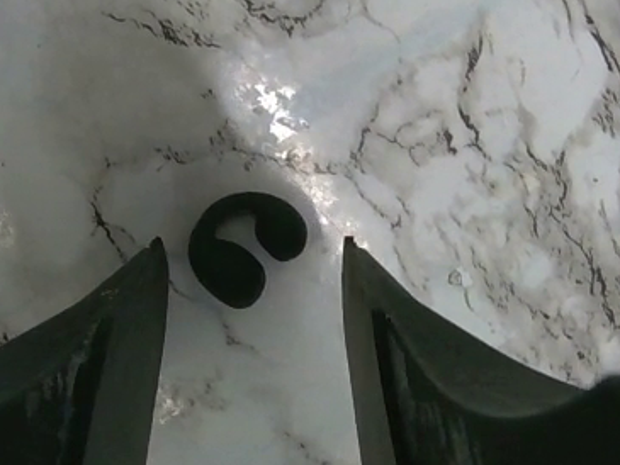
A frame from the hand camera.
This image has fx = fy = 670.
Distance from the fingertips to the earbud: 1.1cm.
